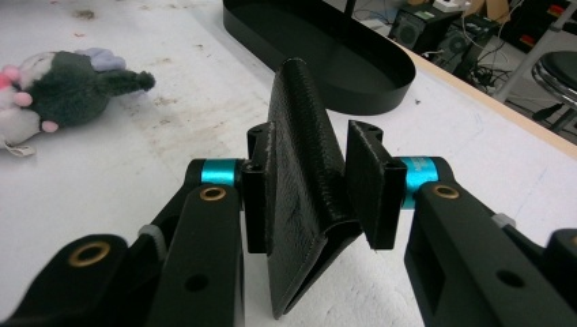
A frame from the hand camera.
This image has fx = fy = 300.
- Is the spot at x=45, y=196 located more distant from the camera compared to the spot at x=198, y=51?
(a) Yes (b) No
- (b) No
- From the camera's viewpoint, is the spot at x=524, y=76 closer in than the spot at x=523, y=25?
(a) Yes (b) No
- (a) Yes
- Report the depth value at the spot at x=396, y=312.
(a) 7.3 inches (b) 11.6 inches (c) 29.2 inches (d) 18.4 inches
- (a) 7.3 inches
